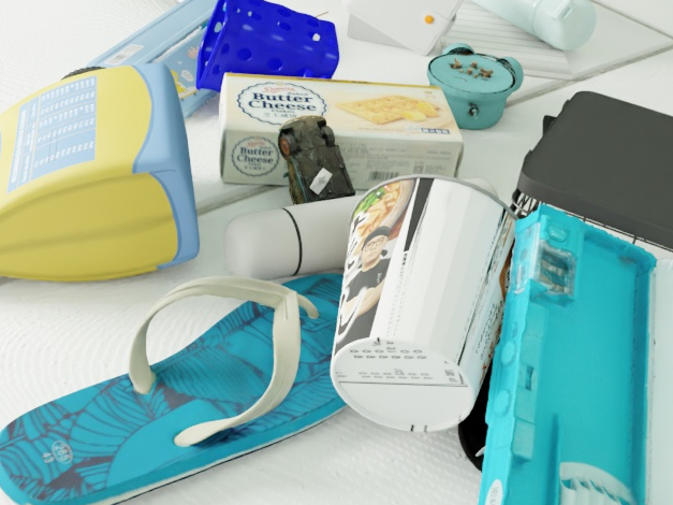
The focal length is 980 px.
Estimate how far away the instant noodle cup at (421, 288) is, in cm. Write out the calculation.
Endpoints: (439, 177), (402, 431)
Physical size ≈ 16.1 cm
Apparent size = √((439 − 402)² + (431 − 177)²) = 257 px
Depth = focal length × physical size ÷ apparent size = 980 × 16.1 ÷ 257 = 61.4 cm
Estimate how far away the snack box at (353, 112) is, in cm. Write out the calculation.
Endpoints: (220, 127), (463, 141)
Physical size ≈ 21.7 cm
Apparent size = √((463 − 220)² + (141 − 127)²) = 243 px
Depth = focal length × physical size ÷ apparent size = 980 × 21.7 ÷ 243 = 87.5 cm
